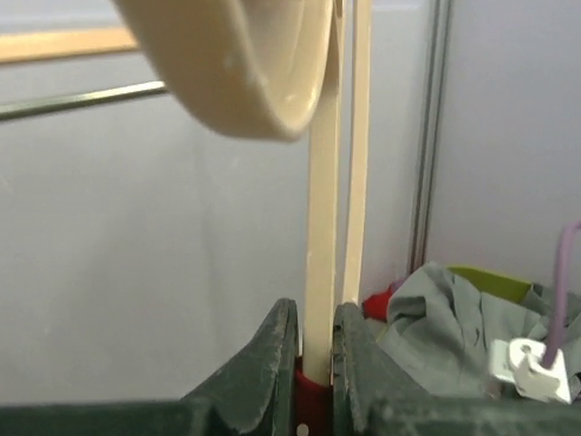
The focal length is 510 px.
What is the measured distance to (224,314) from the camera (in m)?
0.831

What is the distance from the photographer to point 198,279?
2.535 feet

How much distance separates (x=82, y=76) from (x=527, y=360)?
0.518 m

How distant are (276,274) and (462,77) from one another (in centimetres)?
49.0

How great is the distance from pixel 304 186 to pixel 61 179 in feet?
1.226

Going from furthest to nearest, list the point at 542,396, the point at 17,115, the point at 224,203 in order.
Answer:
1. the point at 224,203
2. the point at 17,115
3. the point at 542,396

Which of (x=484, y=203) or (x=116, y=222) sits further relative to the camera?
(x=484, y=203)

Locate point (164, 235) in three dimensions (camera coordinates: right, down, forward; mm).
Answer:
(-170, 24, 709)

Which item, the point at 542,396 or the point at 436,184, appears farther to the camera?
the point at 436,184

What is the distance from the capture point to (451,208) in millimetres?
1019

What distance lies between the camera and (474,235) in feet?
3.262

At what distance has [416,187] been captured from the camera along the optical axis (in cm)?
105.0

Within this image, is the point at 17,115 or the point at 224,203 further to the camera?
the point at 224,203

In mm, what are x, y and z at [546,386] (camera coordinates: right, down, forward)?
(143, 95, 275)

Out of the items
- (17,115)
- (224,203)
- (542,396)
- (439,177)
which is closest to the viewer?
(542,396)

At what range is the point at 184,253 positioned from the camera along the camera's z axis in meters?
0.740

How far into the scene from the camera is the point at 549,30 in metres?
0.769

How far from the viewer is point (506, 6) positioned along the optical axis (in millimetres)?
813

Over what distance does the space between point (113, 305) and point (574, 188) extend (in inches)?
28.88

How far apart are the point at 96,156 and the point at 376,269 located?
634 mm

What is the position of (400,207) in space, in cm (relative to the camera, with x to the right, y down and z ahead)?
(22.9, -2.2, 103.9)

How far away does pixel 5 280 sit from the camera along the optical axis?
23.44 inches

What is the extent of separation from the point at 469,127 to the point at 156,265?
609 mm
